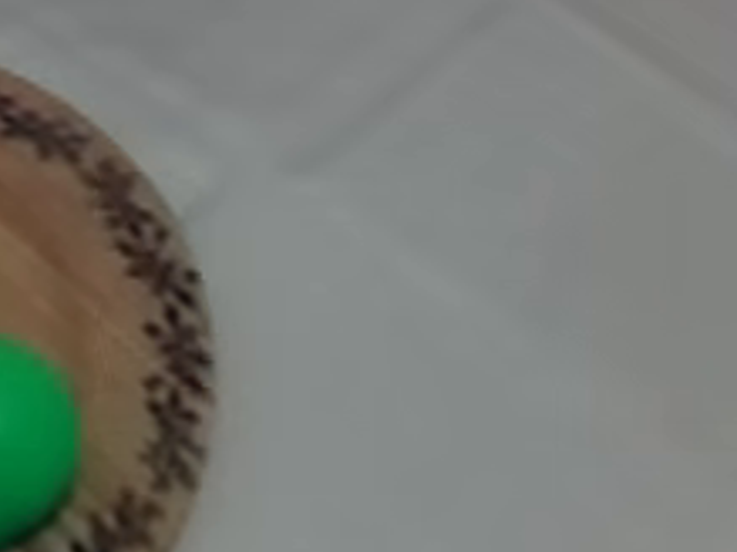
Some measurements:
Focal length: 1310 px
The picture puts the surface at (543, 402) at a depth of 501 millimeters.
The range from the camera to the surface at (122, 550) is 416 millimeters.
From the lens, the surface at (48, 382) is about 399 millimeters away.
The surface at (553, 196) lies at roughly 564 millimeters from the camera.
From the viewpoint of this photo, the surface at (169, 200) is 515 millimeters away.
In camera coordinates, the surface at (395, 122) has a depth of 568 millimeters.
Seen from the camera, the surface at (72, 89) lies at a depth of 536 millimeters.
